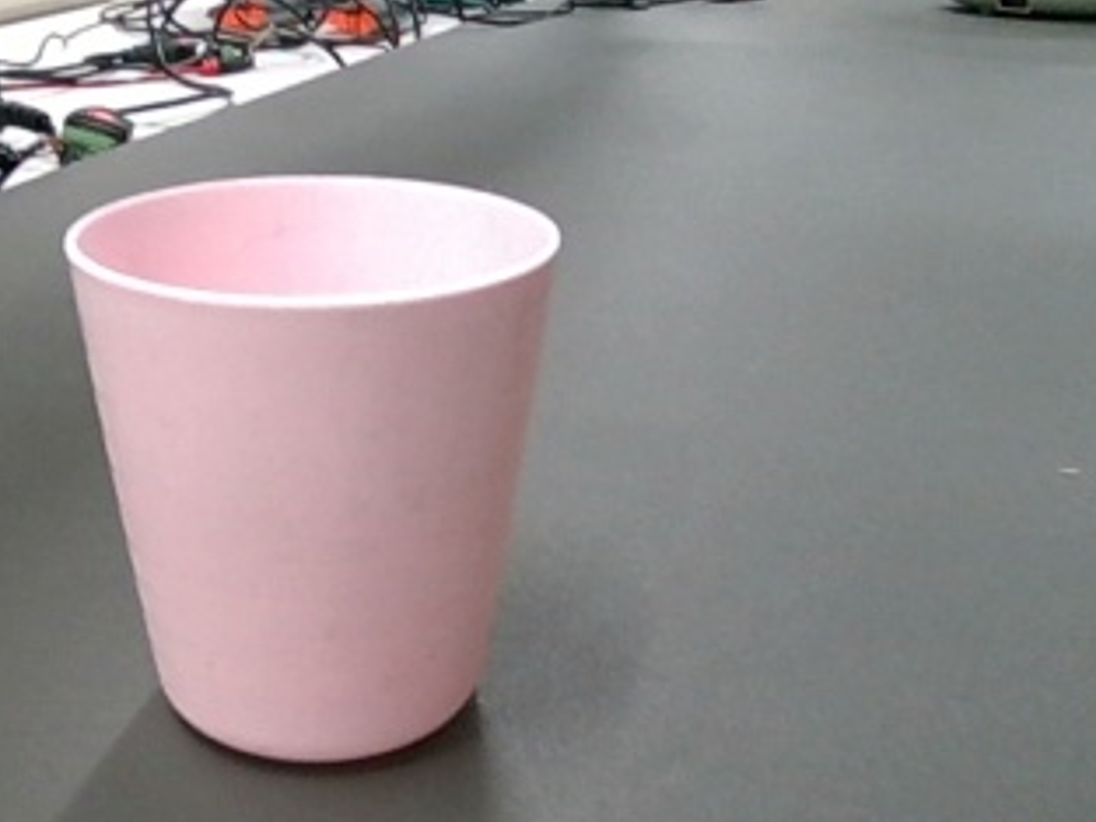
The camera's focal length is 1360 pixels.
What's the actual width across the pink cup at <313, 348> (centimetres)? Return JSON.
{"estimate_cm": 6.2}
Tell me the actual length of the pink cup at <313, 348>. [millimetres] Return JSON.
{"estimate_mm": 103}
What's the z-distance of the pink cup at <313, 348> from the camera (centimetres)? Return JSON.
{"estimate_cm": 18.1}
